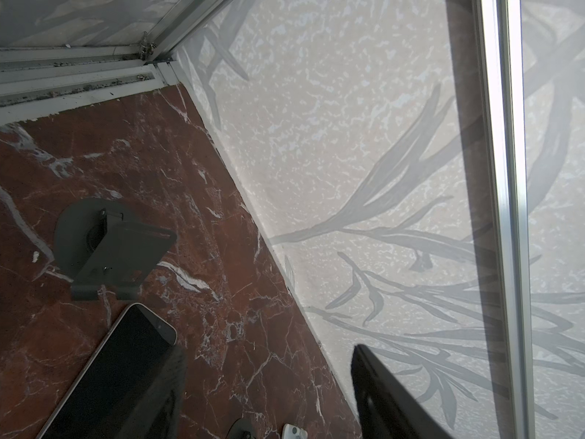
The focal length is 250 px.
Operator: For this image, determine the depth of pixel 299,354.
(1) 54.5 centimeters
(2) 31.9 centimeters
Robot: 1
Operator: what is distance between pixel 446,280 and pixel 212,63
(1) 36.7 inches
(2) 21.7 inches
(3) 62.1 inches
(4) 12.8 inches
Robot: 2
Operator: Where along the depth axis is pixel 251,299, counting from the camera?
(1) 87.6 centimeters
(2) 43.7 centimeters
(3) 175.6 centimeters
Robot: 2
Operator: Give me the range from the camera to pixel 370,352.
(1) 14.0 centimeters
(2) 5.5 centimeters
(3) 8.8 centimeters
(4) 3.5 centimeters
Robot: 3
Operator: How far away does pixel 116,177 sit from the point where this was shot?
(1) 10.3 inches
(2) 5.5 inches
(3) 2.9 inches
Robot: 1
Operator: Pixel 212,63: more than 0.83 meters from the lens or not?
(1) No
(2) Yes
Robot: 1
